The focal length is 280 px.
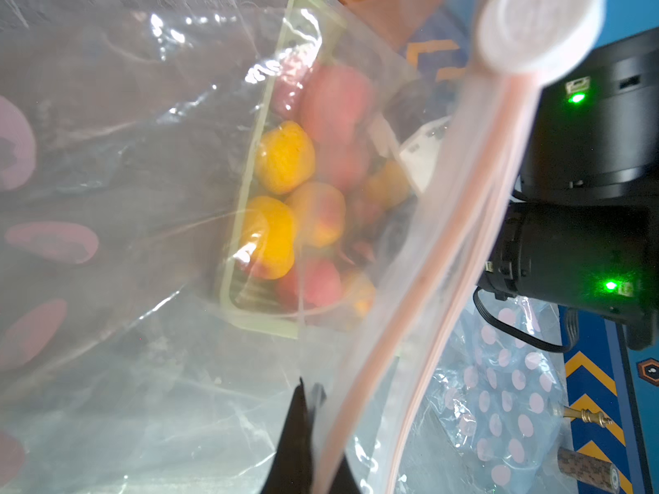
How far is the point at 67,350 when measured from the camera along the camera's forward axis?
0.183m

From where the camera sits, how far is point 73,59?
21.2cm

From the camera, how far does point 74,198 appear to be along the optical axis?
0.650ft

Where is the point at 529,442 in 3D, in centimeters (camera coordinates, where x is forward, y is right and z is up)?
(48.9, 33.1, -30.4)

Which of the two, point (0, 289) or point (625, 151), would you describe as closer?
point (625, 151)

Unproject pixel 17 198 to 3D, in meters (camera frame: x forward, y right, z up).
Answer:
(0.180, -0.220, 0.032)

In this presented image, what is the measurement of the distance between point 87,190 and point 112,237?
0.039m

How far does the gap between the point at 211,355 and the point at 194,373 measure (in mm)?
17

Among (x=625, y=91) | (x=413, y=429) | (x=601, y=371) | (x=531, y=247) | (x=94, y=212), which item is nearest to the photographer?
(x=625, y=91)

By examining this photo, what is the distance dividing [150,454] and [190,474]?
0.034 meters

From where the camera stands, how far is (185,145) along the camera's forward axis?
0.251 metres

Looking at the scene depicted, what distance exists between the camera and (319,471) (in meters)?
0.062

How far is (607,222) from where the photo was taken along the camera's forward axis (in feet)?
0.474

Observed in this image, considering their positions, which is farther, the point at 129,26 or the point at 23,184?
the point at 129,26

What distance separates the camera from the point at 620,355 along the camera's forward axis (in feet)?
2.046

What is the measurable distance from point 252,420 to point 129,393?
10.2 cm

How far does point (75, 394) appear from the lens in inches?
7.18
